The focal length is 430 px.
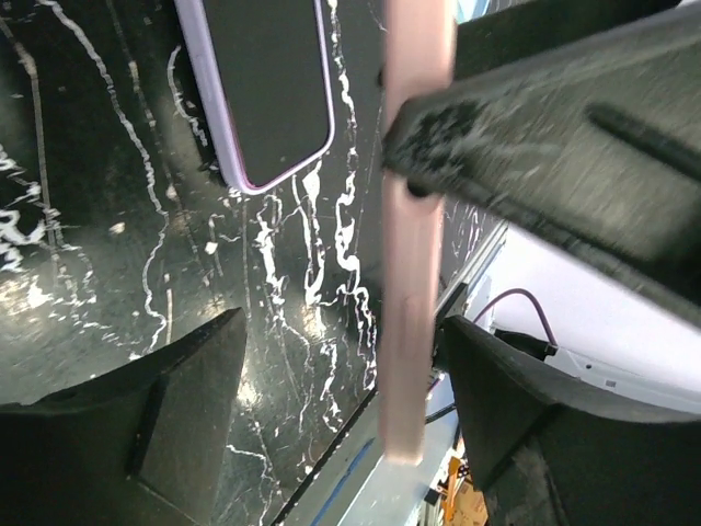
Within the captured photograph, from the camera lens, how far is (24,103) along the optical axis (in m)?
0.131

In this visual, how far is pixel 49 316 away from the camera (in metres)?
0.155

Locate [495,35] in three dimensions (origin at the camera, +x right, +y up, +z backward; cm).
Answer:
(4.5, 7.3, -13.4)

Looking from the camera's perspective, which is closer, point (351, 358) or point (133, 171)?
point (133, 171)

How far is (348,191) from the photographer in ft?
0.981

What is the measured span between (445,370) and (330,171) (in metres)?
0.360

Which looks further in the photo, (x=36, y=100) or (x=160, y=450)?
(x=36, y=100)

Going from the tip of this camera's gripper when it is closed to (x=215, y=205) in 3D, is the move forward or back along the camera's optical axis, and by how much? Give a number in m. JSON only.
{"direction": "forward", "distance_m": 0.056}

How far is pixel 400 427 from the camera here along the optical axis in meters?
0.114

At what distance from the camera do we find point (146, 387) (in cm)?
8.3

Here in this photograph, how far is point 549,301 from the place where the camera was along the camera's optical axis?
31.39 inches

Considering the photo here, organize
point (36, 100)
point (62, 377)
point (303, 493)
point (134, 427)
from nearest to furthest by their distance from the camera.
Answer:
point (134, 427) < point (36, 100) < point (62, 377) < point (303, 493)

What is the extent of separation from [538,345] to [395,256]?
0.436 meters

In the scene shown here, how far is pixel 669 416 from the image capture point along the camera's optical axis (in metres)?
0.062

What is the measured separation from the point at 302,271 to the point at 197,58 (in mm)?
146

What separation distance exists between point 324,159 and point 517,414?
211 mm

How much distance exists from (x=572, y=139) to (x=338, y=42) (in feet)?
0.672

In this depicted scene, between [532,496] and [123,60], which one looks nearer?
[532,496]

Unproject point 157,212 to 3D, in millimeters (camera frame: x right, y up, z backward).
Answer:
(-82, 23, -179)

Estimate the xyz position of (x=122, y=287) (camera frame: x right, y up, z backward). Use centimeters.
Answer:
(-9.5, -0.9, -17.6)

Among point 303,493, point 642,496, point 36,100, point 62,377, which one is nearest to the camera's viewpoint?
point 642,496

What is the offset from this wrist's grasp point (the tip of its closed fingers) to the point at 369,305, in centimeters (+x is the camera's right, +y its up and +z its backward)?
(1.7, -1.5, -23.1)

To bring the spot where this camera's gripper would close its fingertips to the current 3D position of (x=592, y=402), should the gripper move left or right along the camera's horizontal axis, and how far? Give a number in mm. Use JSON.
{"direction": "right", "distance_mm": 44}

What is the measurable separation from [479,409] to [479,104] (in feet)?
0.245

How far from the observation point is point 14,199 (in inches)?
5.35

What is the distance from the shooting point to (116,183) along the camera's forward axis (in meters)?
0.162

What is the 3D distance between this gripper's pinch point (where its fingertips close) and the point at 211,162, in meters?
0.103
